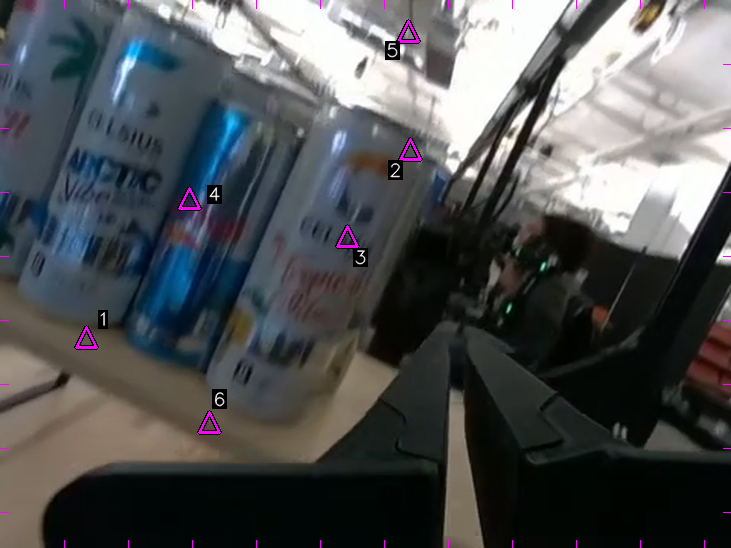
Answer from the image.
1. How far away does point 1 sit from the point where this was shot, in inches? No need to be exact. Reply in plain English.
In camera coordinates, point 1 has a depth of 10 inches.
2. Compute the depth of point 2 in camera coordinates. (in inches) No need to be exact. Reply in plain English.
The camera's distance to point 2 comes out to 9 inches.
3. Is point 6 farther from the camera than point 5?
Nope
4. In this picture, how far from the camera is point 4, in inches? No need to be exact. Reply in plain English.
In camera coordinates, point 4 has a depth of 10 inches.
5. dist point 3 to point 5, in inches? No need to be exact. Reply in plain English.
The vector from point 3 to point 5 has a length of 202 inches.
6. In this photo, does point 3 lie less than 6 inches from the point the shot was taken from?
Nope
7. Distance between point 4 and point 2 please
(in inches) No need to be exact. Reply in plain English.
The straight-line distance between point 4 and point 2 is 4 inches.
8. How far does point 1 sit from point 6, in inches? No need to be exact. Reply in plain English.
Between point 6 and point 1, the distance is 3 inches.
